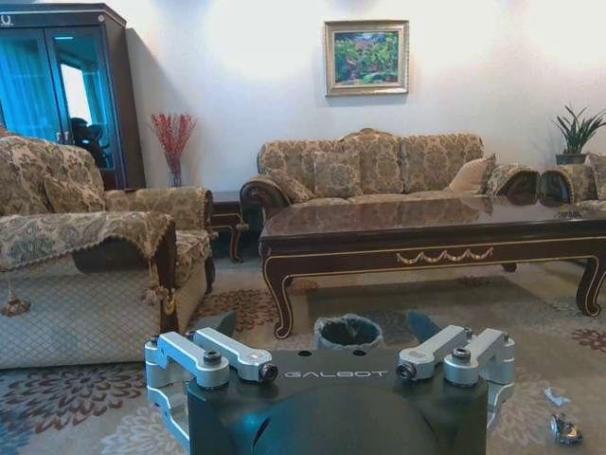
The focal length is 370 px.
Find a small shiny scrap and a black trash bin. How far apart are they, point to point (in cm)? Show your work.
Small shiny scrap: at (564, 430), depth ≈ 108.7 cm
Black trash bin: at (349, 332), depth ≈ 137.3 cm
Offset in the image plane ≈ 63.4 cm
Depth offset = 137.3 - 108.7 = 28.6 cm
Total distance = √(offset in the image plane² + depth offset²) = √(63.4² + 28.6²) = 69.6 cm
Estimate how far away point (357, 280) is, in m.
2.500
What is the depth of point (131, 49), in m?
3.375
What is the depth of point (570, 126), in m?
3.657
